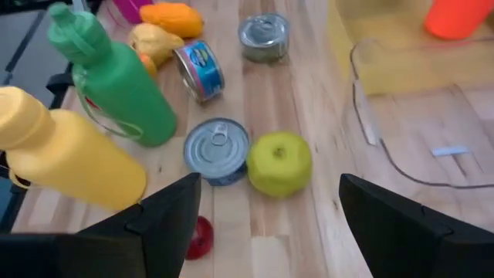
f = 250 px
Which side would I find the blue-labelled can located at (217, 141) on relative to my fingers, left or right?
left
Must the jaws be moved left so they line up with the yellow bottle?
Yes.
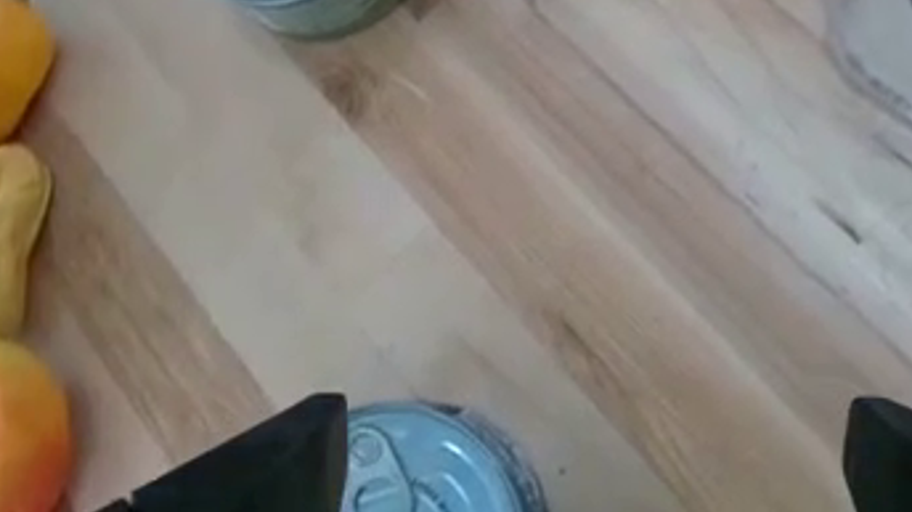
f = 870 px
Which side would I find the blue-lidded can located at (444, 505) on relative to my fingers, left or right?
left
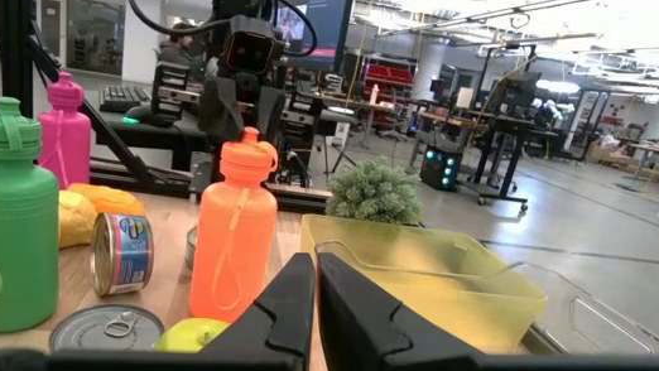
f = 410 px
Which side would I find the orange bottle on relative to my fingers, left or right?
left
